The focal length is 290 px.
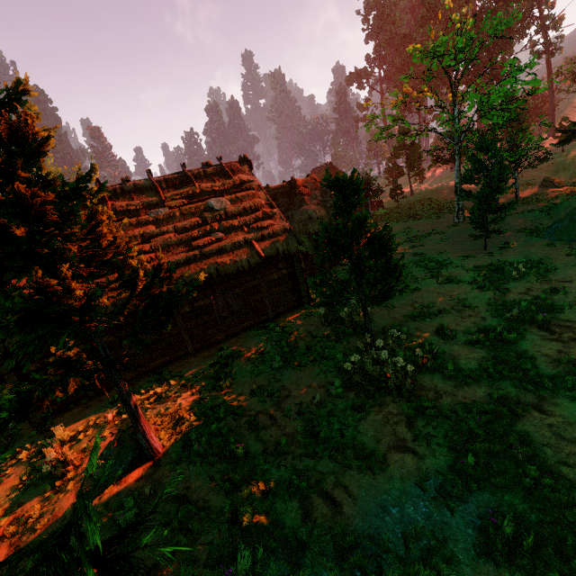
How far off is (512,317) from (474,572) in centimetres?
837

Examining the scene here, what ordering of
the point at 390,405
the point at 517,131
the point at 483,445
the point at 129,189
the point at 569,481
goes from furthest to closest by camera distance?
the point at 517,131 → the point at 129,189 → the point at 390,405 → the point at 483,445 → the point at 569,481

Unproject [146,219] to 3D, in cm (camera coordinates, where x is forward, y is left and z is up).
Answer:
(1279, 629, 306)

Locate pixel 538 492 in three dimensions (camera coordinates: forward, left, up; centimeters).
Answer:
(492, -428, -350)

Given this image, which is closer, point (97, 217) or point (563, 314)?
point (97, 217)

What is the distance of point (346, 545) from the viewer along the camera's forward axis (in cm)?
483

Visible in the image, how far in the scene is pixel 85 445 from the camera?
28.4ft

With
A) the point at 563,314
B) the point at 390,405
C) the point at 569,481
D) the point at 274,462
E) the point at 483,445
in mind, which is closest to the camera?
the point at 569,481

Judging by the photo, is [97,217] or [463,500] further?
[97,217]

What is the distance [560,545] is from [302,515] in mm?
3986

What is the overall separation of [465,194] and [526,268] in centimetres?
765

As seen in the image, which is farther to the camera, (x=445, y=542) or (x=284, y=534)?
(x=284, y=534)

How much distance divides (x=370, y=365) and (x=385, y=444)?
215cm

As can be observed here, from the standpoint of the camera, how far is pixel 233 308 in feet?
44.3

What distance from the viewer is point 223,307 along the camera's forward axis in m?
13.1

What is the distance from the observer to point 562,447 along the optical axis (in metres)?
5.56

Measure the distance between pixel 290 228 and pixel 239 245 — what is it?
8.72 ft

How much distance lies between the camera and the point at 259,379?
1022cm

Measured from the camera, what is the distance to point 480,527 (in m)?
4.70

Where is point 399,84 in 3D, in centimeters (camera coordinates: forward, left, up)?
(5388, -2079, 3813)

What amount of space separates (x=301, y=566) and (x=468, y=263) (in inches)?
628

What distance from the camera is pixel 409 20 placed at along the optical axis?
65.8 metres

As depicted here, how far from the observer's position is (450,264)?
53.6ft
